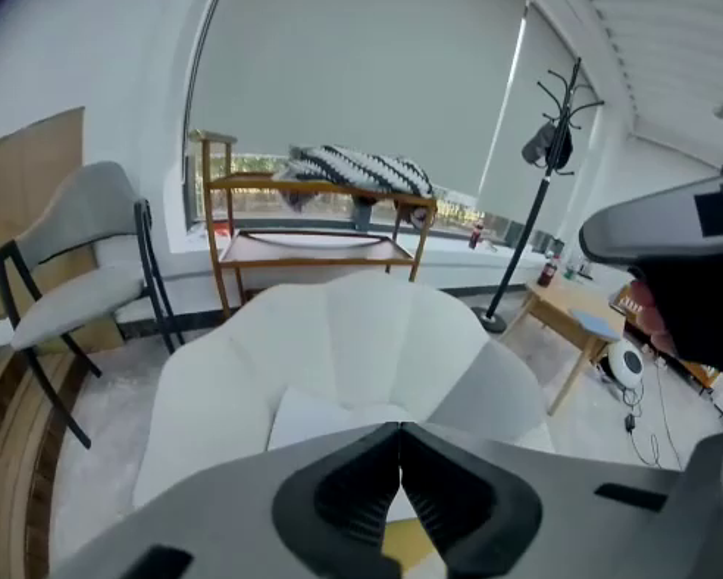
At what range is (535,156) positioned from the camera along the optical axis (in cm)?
96.5

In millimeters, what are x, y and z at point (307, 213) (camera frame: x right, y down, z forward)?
(-327, -457, 1332)

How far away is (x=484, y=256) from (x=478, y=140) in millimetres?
853

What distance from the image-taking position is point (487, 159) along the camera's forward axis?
136.4cm

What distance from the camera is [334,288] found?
62.8cm

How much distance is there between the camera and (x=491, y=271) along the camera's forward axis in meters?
1.69

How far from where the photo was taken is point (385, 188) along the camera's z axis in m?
0.61

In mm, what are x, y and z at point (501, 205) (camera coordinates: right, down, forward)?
(1157, -755, 1618)

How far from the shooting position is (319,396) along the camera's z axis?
522 mm

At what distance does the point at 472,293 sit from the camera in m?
1.76

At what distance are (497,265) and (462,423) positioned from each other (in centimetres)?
159.2

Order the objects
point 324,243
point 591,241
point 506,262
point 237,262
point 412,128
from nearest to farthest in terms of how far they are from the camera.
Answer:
1. point 591,241
2. point 237,262
3. point 324,243
4. point 412,128
5. point 506,262

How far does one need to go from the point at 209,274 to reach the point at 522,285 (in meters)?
2.59

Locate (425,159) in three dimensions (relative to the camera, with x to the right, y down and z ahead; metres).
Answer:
(0.366, -0.809, 1.245)

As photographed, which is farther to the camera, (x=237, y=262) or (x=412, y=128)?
(x=412, y=128)

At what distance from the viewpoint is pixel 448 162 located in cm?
130.0

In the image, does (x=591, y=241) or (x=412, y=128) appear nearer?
(x=591, y=241)

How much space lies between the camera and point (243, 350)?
464mm

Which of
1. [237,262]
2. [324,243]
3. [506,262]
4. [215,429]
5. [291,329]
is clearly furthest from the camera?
[506,262]

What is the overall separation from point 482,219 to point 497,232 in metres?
0.38

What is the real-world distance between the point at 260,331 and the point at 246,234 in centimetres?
56.8

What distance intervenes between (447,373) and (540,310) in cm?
66.5

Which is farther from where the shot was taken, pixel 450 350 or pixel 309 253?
pixel 309 253
